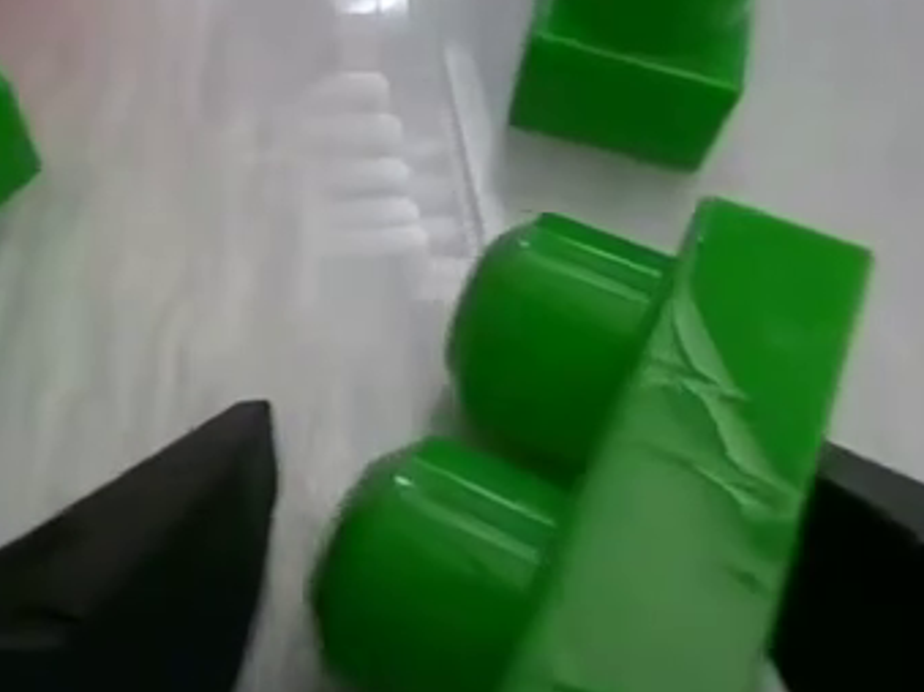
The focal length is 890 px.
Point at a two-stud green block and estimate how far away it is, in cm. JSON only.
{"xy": [549, 592], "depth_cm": 7.1}
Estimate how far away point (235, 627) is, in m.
0.090
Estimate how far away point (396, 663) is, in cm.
7.9
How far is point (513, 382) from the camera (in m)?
0.097
